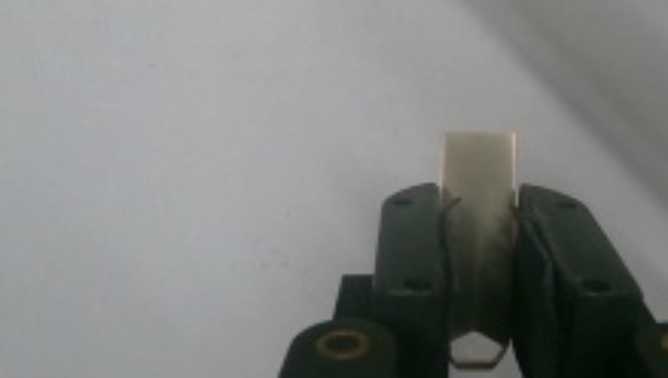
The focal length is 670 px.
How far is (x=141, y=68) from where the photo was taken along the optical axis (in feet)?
0.528

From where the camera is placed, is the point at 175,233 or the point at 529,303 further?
the point at 175,233

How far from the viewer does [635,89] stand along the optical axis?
135 mm

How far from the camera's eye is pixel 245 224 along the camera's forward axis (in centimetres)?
14.6

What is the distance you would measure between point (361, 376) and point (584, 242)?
0.036 meters

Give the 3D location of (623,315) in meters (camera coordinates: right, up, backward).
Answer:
(0.032, -0.014, -0.070)

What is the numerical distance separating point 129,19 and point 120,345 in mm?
75

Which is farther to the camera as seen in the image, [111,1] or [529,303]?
[111,1]

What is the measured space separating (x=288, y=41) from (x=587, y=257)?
0.097 metres

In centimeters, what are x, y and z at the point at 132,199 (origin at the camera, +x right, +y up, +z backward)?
(-4.3, -0.3, -15.2)

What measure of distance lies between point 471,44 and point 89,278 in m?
0.097

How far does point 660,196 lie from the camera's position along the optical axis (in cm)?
12.8

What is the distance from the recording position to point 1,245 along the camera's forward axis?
15.6 cm

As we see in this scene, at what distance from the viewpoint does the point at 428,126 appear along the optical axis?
0.143 metres

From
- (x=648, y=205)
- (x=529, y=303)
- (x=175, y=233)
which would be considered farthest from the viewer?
(x=175, y=233)

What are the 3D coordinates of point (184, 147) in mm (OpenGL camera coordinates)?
(-32, 9, -153)

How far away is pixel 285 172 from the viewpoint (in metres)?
0.147

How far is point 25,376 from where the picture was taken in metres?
0.147

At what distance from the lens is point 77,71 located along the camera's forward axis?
164 millimetres

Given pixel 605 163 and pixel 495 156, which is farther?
pixel 605 163

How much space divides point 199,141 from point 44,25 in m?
0.050

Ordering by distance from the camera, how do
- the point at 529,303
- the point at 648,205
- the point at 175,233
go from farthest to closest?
1. the point at 175,233
2. the point at 648,205
3. the point at 529,303

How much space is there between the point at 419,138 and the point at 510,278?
0.055 meters
